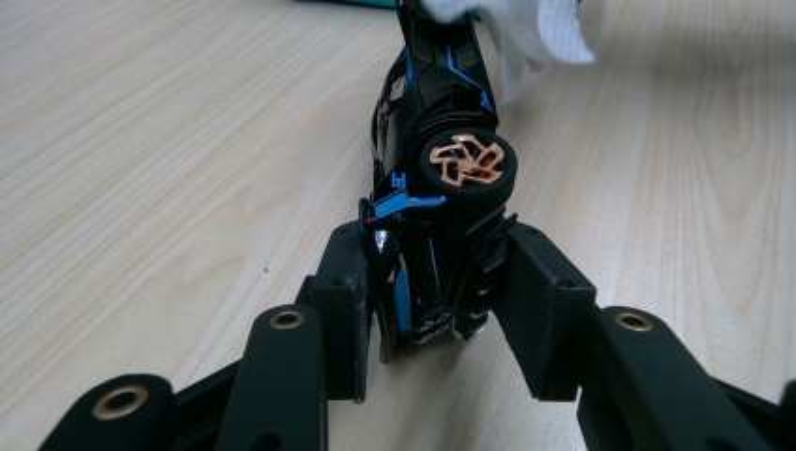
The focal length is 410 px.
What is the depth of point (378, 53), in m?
0.245
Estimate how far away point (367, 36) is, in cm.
25.8
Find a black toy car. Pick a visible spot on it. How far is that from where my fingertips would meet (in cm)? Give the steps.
Where the fingertips would meet: at (432, 252), depth ≈ 11.4 cm
Black toy car: at (434, 224), depth ≈ 8.1 cm
Ahead = object depth - fingertip depth = 8.1 - 11.4 = -3.3 cm
Right of the fingertips ≈ -0.2 cm
Down from the fingertips ≈ -0.8 cm
Straight-line distance = √(ahead² + right² + down²) = √((-3.3)² + (-0.2)² + (-0.8)²) = 3.4 cm
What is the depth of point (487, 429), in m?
0.116
